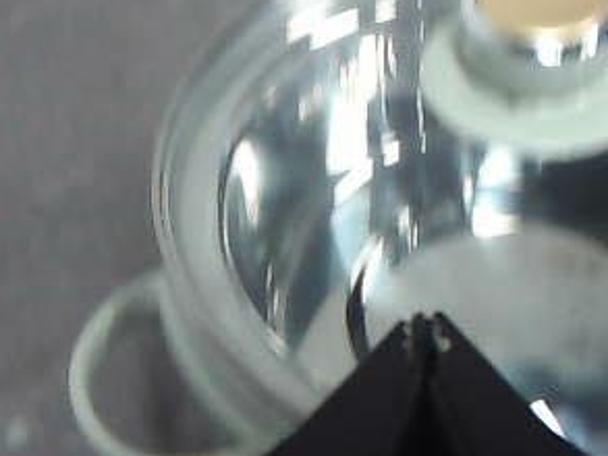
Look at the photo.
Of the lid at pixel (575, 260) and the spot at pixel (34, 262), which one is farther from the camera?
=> spot at pixel (34, 262)
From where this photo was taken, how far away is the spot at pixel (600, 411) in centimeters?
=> 31.6
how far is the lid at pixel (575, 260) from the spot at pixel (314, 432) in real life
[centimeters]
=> 26.8
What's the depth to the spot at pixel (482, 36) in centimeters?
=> 24.8
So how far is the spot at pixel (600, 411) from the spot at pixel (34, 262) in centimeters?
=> 27.5
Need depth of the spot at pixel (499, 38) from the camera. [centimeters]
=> 24.4
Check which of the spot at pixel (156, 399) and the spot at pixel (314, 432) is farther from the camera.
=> spot at pixel (156, 399)
